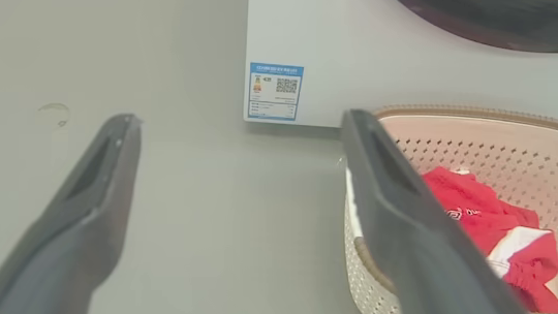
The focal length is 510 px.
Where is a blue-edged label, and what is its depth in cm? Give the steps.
Location: (275, 79)
Edges: (249, 90), (299, 94)
Size in the image = √((299 − 249)² + (94 − 90)²) = 50 px
True size ≈ 6.7 cm
Distance = focal length × true size / size in the image = 510 × 6.7 / 50 = 68.3 cm
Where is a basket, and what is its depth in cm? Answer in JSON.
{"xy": [551, 168], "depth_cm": 60.6}
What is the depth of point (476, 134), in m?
0.607
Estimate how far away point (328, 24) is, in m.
0.576
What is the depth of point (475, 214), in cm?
56.8
